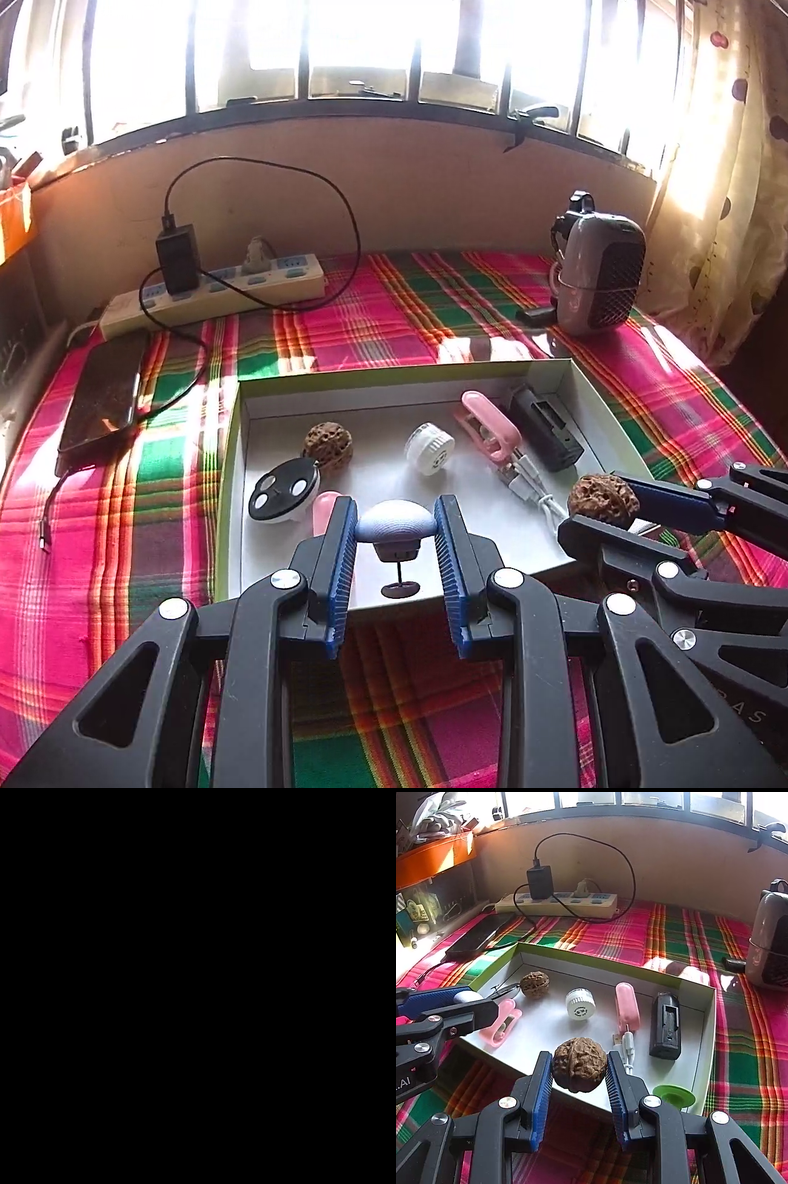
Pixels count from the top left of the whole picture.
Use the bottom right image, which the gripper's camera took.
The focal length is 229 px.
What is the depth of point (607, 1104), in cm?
16.5
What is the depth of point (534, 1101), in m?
0.079
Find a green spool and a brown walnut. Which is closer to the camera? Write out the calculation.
Green spool: at (673, 1095), depth ≈ 13.9 cm
Brown walnut: at (578, 1063), depth ≈ 10.5 cm
Compare the depths: 10.5 < 13.9
Closer: brown walnut
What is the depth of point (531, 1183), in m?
0.123
